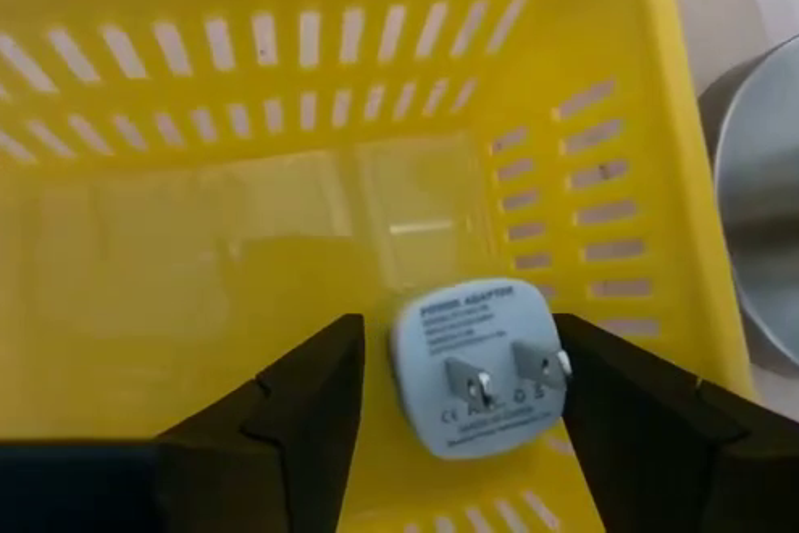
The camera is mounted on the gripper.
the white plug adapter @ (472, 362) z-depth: 0.08 metres
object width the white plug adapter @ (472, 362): 0.03 metres
